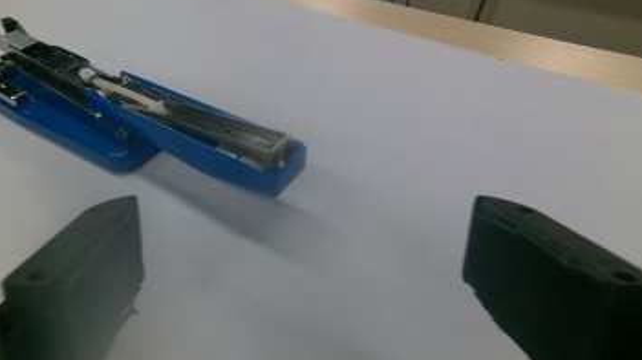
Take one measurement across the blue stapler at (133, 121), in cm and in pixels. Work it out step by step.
Physical size ≈ 4.7 cm
Opposite edges: (113, 170), (150, 82)
Size in pixels = √((150 - 113)² + (170 - 82)²) = 95 px
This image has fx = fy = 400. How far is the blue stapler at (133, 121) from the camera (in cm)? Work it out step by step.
Distance from the camera = focal length · physical size / size in pixels = 400 · 4.7 / 95 = 19.8 cm
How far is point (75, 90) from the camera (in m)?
0.206
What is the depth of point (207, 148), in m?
0.160
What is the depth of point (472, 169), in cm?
19.4
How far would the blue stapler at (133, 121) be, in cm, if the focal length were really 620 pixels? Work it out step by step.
Distance from the camera = focal length · physical size / size in pixels = 620 · 4.7 / 95 = 30.7 cm
